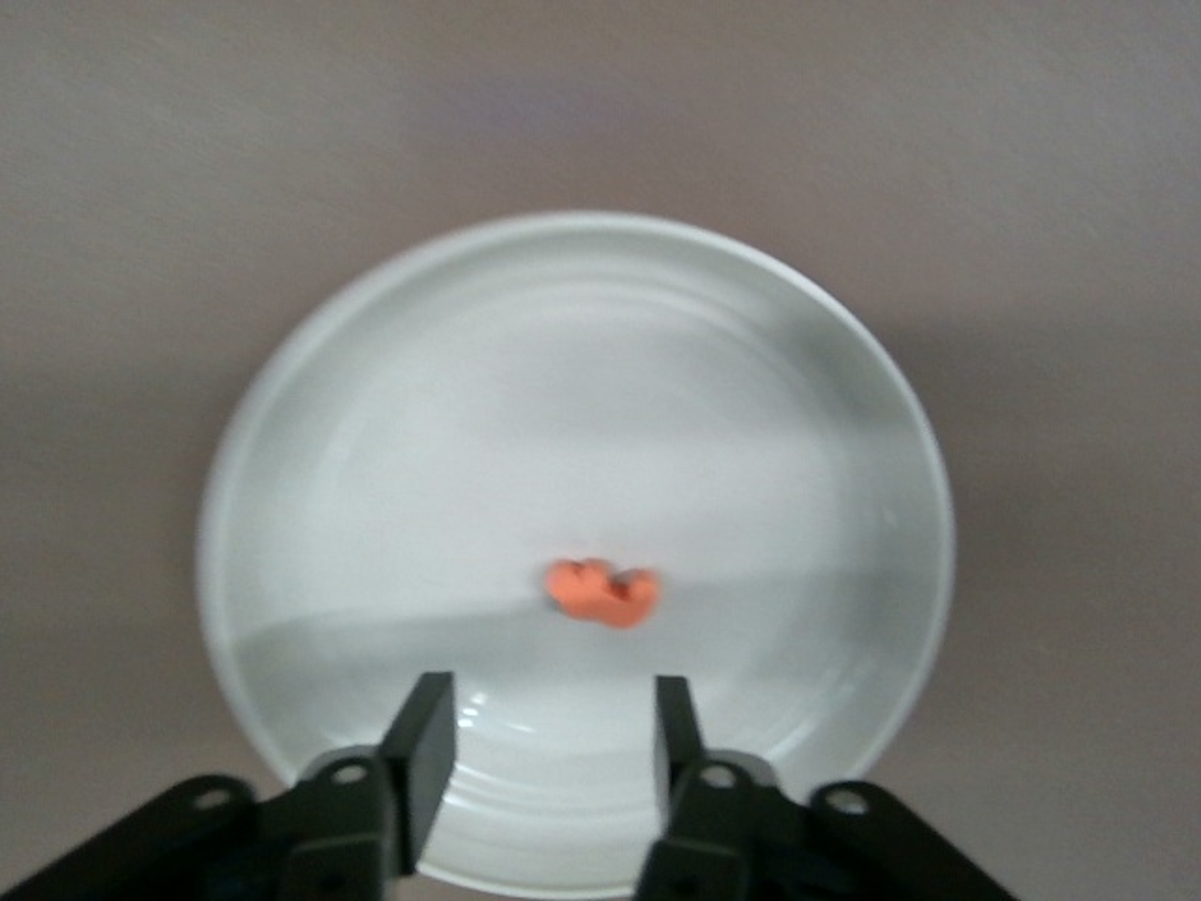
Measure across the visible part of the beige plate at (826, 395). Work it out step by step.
Physical size: about 19.7 cm
Edge pixels: (234, 716), (904, 376)
Apparent size = sqrt((904 - 234)^2 + (716 - 376)^2) = 751 px
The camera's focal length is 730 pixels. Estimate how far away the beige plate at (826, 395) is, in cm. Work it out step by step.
Distance = focal length * physical size / apparent size = 730 * 19.7 / 751 = 19.1 cm
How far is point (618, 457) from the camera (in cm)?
20.6
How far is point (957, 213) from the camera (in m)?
0.20
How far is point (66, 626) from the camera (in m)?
0.21
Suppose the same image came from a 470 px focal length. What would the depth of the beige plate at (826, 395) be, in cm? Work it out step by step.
Distance = focal length * physical size / apparent size = 470 * 19.7 / 751 = 12.3 cm
